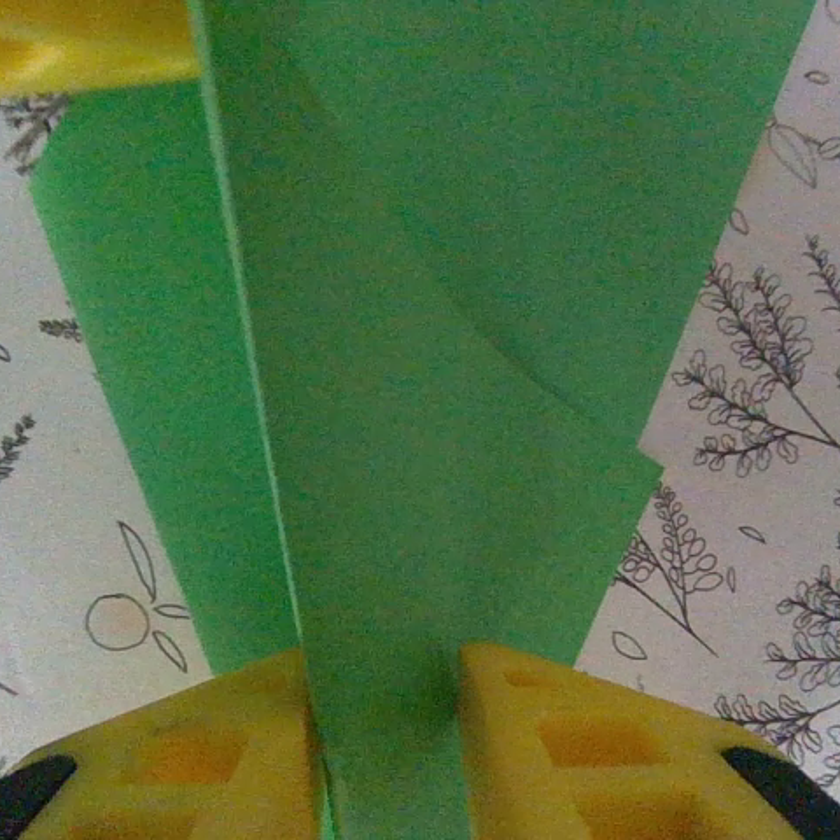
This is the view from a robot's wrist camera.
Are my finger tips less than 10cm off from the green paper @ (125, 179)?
yes

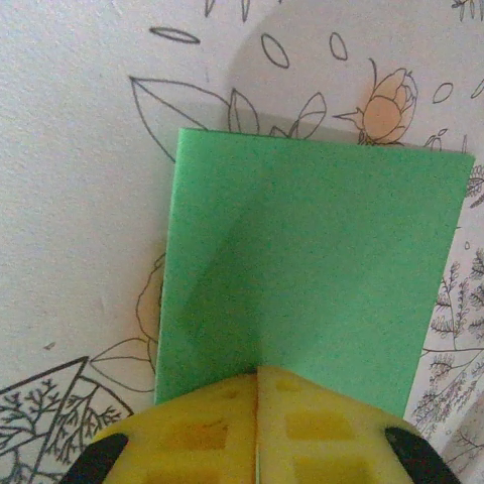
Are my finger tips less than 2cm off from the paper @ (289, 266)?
no

